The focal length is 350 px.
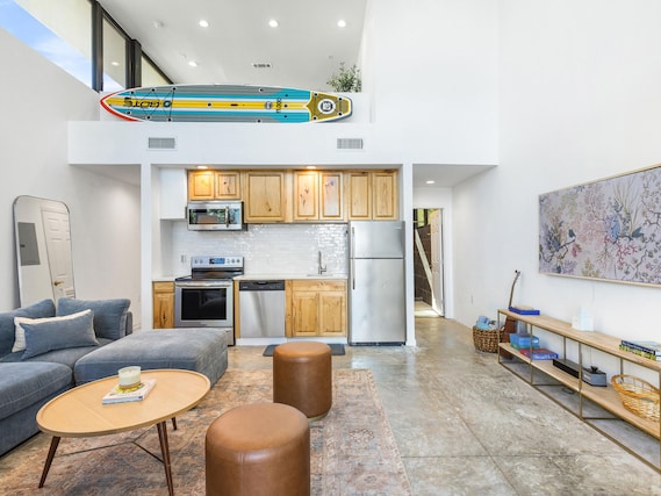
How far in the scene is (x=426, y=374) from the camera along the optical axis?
3.56m

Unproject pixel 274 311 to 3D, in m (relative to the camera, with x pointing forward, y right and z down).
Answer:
(4.71, -0.75, 0.86)

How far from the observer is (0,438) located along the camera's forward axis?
214 centimetres

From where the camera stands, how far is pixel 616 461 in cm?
208

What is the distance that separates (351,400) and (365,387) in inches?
12.1

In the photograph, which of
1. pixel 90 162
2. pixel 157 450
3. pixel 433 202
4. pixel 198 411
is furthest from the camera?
pixel 433 202

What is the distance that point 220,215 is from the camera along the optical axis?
4.87 meters

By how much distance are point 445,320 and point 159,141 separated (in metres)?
5.28

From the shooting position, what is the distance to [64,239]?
4.31 m

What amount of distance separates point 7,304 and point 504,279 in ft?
18.3

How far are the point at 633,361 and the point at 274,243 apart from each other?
4.30m

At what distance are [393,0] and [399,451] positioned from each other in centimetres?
509

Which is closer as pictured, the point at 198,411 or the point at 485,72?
the point at 198,411

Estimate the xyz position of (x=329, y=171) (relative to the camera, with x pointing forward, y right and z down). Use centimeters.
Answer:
(495, -2, -109)

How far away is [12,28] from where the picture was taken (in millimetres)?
3760

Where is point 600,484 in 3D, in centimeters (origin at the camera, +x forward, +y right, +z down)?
(188, 147, 129)

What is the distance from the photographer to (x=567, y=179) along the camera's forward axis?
3.25 m

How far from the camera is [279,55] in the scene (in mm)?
6390

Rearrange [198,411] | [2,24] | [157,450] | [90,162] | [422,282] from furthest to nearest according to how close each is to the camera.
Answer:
[422,282], [90,162], [2,24], [198,411], [157,450]

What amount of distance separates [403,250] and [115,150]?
3986 mm

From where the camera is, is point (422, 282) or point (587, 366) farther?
point (422, 282)

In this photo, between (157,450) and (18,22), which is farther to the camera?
(18,22)

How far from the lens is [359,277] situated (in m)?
4.60
